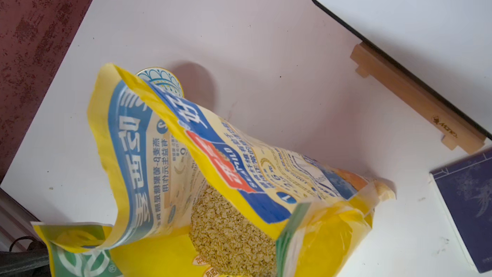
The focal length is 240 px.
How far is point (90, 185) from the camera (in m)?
0.445
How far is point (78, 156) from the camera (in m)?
0.457
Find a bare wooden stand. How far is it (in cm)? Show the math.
Location: (461, 134)
Edge pixels: (352, 51), (477, 150)
Size in pixels = sqrt((477 - 352)**2 + (150 - 51)**2) = 159 px
Real size ~ 18.9 cm
Depth = focal length * real size / size in pixels = 240 * 18.9 / 159 = 28.5 cm
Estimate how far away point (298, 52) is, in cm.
39.0
